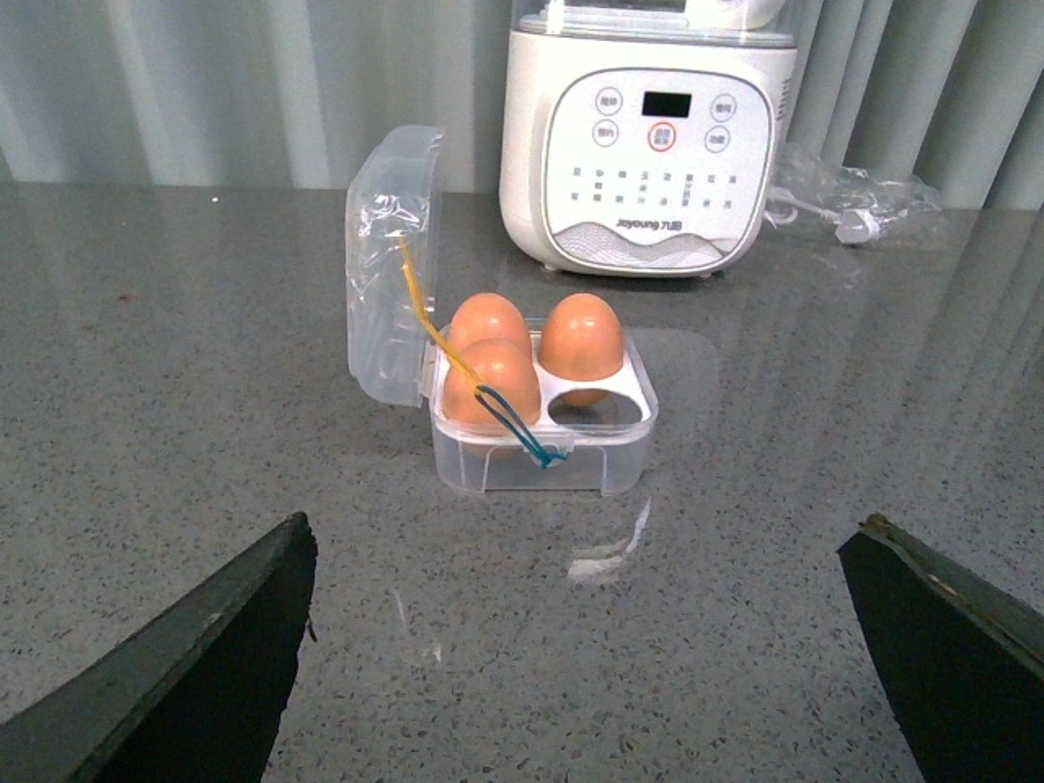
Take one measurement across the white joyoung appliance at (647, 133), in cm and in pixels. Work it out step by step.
Actual span ~ 18.9 cm
Opposite edges: (504, 126), (776, 141)
Span in pixels = sqrt((776 - 504)**2 + (141 - 126)**2) = 272 px
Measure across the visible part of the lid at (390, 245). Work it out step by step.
Actual span ~ 10.9 cm
Opposite edges: (383, 400), (396, 130)
Span in pixels = sqrt((396 - 383)**2 + (400 - 130)**2) = 270 px
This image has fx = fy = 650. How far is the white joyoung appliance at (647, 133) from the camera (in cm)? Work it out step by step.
Depth = focal length * actual span / span in pixels = 650 * 18.9 / 272 = 45.2 cm
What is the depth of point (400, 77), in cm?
65.8
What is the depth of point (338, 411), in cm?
34.0
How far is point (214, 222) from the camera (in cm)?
59.7
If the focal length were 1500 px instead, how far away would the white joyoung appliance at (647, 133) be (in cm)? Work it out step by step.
Depth = focal length * actual span / span in pixels = 1500 * 18.9 / 272 = 104.2 cm
